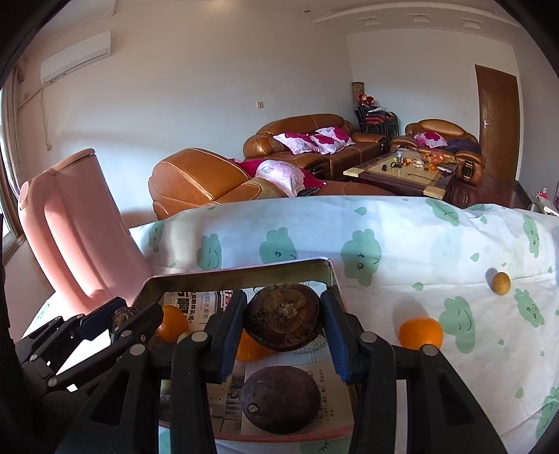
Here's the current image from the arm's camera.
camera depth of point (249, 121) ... 2.40 metres
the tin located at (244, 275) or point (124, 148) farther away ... point (124, 148)
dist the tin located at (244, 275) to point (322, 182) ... 1.47 metres
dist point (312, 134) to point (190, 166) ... 1.99 metres
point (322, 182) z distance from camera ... 1.56 metres
